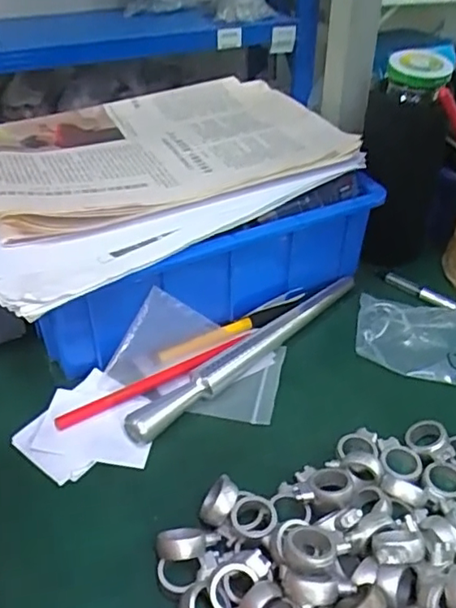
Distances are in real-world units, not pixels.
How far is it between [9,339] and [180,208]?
0.561ft

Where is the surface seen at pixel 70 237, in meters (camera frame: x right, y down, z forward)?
(-0.111, -0.047, 0.417)

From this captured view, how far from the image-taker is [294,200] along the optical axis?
0.440 metres

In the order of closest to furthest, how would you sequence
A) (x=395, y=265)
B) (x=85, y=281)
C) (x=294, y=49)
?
1. (x=85, y=281)
2. (x=395, y=265)
3. (x=294, y=49)

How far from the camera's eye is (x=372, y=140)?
46.6cm

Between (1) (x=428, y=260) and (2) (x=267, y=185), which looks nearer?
(2) (x=267, y=185)

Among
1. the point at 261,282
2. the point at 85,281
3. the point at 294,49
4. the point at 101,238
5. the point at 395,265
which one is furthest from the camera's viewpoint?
the point at 294,49

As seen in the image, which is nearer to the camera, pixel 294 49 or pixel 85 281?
pixel 85 281

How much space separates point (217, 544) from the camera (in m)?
0.317

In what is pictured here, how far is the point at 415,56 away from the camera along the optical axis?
17.63 inches

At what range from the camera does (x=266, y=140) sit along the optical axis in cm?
48.1

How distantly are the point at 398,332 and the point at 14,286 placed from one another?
280 millimetres

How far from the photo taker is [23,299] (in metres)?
0.351

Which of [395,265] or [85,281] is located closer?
[85,281]

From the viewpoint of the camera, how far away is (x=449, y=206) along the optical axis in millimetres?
518

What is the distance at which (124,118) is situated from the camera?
0.560 m

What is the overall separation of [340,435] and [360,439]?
1.3 cm

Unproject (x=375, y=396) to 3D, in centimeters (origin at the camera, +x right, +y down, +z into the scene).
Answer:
(10.3, 6.5, 40.4)

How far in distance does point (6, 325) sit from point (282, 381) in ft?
0.701

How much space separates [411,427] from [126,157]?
0.312 m

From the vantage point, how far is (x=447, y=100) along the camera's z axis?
417mm

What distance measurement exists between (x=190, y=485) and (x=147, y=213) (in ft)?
0.633

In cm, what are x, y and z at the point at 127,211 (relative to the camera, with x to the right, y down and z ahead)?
(-7.2, -6.7, 42.6)
